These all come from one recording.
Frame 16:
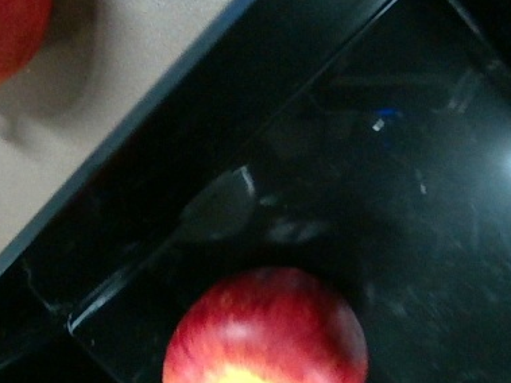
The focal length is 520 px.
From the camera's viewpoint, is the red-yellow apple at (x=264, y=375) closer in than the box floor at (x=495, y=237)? Yes.
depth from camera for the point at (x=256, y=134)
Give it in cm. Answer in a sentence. The distance from the camera to the point at (x=256, y=134) is 21.2 centimetres.
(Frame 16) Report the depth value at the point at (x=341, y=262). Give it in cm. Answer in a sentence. From the lens, the point at (x=341, y=262) is about 21.4 centimetres away.
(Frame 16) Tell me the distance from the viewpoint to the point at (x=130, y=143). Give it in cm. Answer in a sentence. The point at (x=130, y=143) lies at roughly 12.2 centimetres from the camera.
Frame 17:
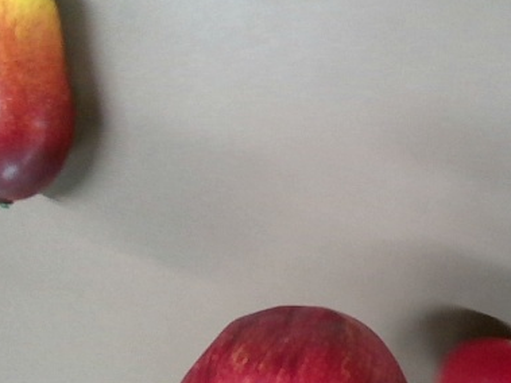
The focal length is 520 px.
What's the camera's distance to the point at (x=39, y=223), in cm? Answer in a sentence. The distance from the camera to the point at (x=39, y=223) comes out to 35.6 centimetres.
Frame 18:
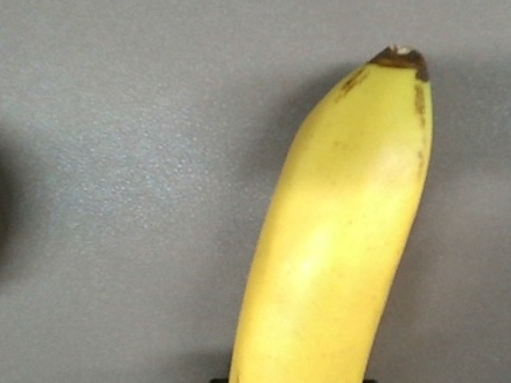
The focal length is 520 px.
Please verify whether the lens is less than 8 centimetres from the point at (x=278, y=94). No.
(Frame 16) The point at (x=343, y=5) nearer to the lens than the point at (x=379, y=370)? Yes.
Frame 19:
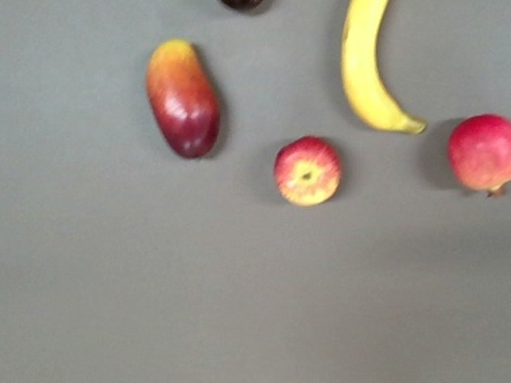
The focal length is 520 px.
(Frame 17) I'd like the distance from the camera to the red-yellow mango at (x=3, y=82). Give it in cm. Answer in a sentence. Relative to the camera, the red-yellow mango at (x=3, y=82) sits at a depth of 28.1 centimetres.
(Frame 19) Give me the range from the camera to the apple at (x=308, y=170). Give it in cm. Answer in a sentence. The scene depth at the apple at (x=308, y=170) is 53.0 centimetres.
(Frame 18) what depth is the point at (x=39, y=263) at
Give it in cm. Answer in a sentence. The point at (x=39, y=263) appears at a camera distance of 17.0 centimetres.
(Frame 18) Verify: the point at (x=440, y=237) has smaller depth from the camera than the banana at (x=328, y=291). No.
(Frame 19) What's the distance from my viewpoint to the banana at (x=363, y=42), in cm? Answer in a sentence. The distance from the camera to the banana at (x=363, y=42) comes out to 52.8 centimetres.
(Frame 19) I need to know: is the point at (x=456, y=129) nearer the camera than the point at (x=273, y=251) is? Yes.
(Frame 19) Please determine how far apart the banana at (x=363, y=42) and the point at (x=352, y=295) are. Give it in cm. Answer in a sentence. From the banana at (x=363, y=42) to the point at (x=352, y=295) it is 28.5 centimetres.
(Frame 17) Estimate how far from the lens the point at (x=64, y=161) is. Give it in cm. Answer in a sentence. The camera sees the point at (x=64, y=161) at a depth of 31.4 centimetres.
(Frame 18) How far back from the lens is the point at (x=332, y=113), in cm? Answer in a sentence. The point at (x=332, y=113) is at a depth of 12.8 centimetres.
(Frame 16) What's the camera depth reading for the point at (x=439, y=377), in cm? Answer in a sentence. The point at (x=439, y=377) is at a depth of 21.3 centimetres.
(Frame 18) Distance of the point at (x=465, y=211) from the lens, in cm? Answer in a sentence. The z-distance from the camera to the point at (x=465, y=211) is 15.0 centimetres.
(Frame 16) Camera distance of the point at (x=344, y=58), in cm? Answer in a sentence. Seen from the camera, the point at (x=344, y=58) lies at a depth of 19.9 centimetres.
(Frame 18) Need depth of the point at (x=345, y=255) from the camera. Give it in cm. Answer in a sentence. The point at (x=345, y=255) appears at a camera distance of 12.0 centimetres.
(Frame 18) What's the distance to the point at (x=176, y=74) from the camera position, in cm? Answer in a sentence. The point at (x=176, y=74) is at a depth of 15.9 centimetres.
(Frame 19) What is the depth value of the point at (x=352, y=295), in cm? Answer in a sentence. The estimated depth of the point at (x=352, y=295) from the camera is 60.6 centimetres.
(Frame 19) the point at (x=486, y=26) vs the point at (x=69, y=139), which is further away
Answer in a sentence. Of the point at (x=486, y=26) and the point at (x=69, y=139), the camera is farther from the point at (x=69, y=139).
